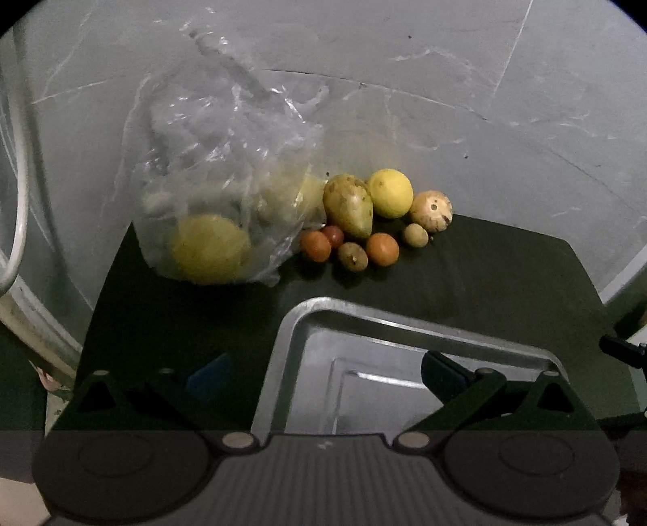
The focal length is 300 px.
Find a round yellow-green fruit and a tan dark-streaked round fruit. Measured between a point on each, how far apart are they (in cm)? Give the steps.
Round yellow-green fruit: pixel (389, 187), depth ≈ 29.9 cm
Tan dark-streaked round fruit: pixel (351, 254), depth ≈ 26.5 cm
Gap across the image ≈ 8.6 cm
Depth gap = 29.9 − 26.5 = 3.4 cm
Straight-line distance = √(gap across the image² + depth gap²) = √(8.6² + 3.4²) = 9.2 cm
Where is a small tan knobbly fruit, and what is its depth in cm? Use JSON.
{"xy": [414, 234], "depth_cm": 30.6}
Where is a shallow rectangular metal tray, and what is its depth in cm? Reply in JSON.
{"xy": [344, 364], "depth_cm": 22.4}
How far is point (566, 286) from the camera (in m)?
0.346
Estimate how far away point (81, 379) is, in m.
0.168
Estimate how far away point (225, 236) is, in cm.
21.1
